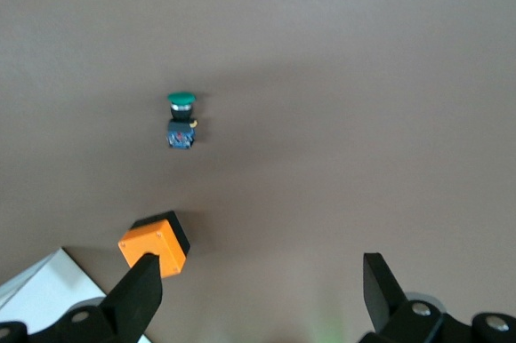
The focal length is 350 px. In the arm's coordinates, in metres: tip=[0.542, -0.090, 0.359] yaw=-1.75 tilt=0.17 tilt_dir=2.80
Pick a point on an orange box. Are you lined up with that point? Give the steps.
Orange box: at (155, 237)
Where the gripper would land: (282, 104)
Error right in the image ≈ -0.191 m
Error up in the image ≈ -0.188 m
Image right, in the arm's axes = (cos(yaw), sin(yaw)) = (cos(-1.75), sin(-1.75)) = (-0.178, -0.984)
Image up, in the arm's axes = (-sin(yaw), cos(yaw)) = (0.984, -0.178)
Move = error right × image right + error up × image up = -0.191 × (-0.178, -0.984) + (-0.188) × (0.984, -0.178) = (-0.151, 0.221) m
Goal = tip + move = (0.542, -0.090) + (-0.151, 0.221) = (0.391, 0.131) m
Length of the move = √((-0.151)² + 0.221²) = 0.268 m
Lined up (within 0.02 m)? 0.268 ≥ 0.02, so no
